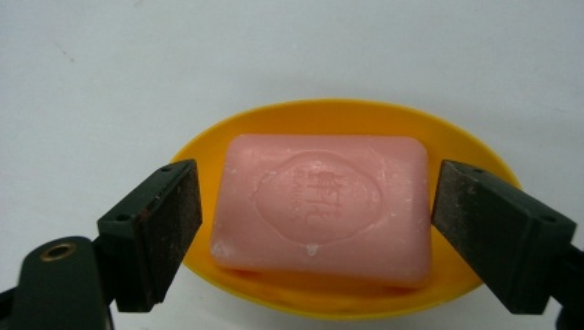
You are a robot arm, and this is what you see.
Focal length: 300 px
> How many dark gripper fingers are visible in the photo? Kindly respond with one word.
Two
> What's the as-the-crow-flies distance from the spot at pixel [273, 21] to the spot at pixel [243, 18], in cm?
2.4
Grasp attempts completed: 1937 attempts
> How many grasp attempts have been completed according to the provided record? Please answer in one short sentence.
A total of 1937 grasp attempts have been completed.
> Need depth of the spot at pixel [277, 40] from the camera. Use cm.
20.2
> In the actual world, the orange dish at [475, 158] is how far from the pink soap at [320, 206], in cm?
5.0
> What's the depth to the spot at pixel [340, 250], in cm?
9.8
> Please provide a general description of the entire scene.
A pink bar of soap with an embossed oval emblem rests in a yellow-orange oval dish on a plain, pale surface. Dark gripper fingers extend into view from the left and right, with one on either side of the soap.
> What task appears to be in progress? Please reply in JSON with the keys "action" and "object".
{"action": "grasping", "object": "bar of soap"}
